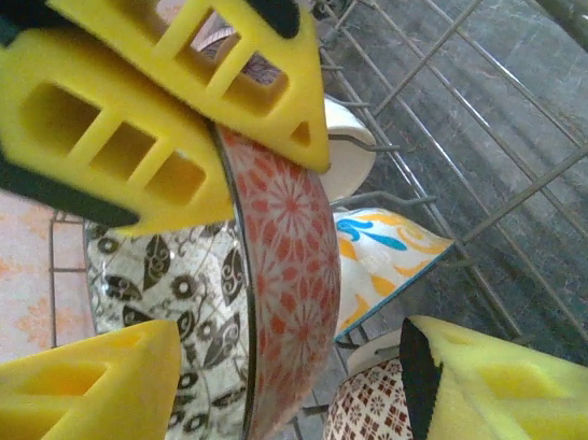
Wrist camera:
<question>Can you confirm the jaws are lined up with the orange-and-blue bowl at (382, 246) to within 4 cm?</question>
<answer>No</answer>
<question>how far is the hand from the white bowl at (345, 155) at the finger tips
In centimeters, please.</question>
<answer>Looks like 20.0 cm.</answer>
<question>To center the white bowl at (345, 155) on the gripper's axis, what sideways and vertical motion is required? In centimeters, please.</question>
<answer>In gripper coordinates, pointing the fingers straight at the white bowl at (345, 155) calls for a shift of 3.9 cm to the right and 3.5 cm down.</answer>
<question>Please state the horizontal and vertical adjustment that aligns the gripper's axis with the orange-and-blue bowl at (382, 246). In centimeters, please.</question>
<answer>Move 4.4 cm to the right and 3.9 cm down.</answer>
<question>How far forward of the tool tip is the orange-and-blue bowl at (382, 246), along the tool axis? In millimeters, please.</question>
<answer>Estimated 93 mm.</answer>
